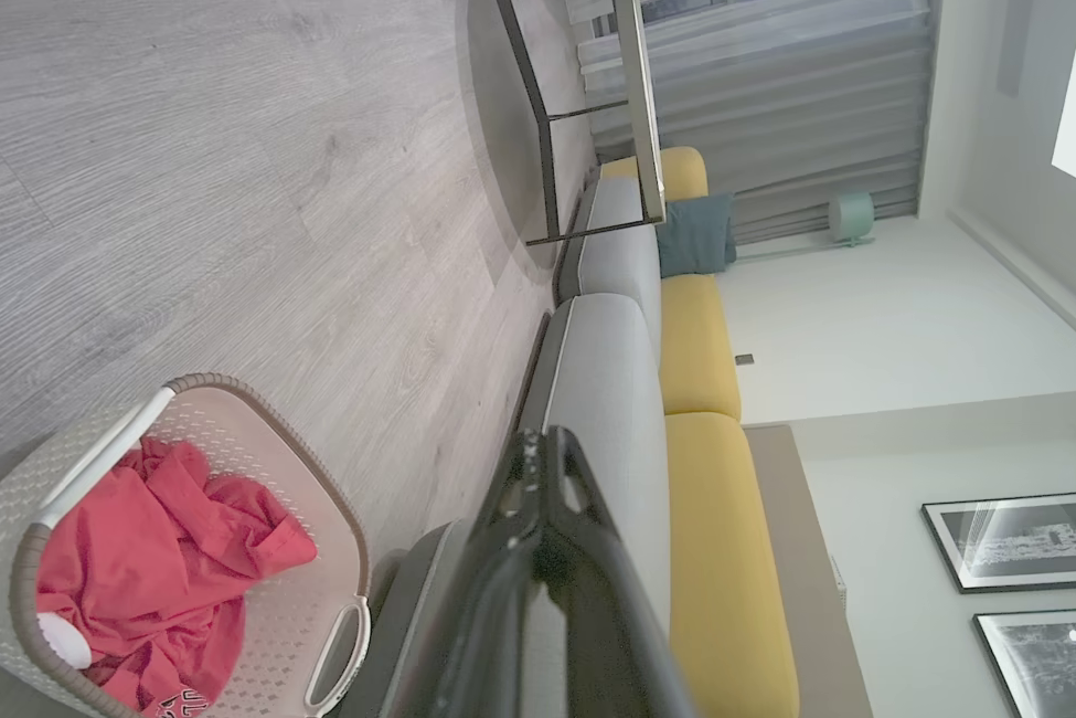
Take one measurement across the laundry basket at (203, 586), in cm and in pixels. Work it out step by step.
Real span ≈ 30.9 cm
Edges: (30, 456), (343, 691)
Span in the image = sqrt((343 - 30)^2 + (691 - 456)^2) = 391 px
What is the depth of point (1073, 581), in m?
2.013
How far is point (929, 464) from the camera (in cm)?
260.9
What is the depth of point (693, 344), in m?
2.605
